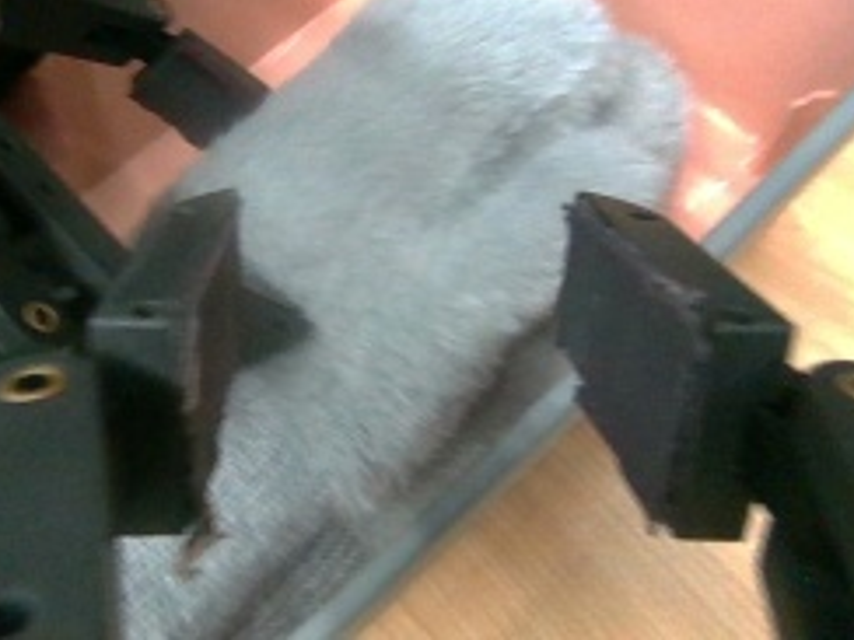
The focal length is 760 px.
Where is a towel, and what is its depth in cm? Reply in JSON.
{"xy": [481, 106], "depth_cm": 18.8}
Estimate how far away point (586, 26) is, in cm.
20.5
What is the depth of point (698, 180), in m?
0.236
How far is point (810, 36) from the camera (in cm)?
19.7
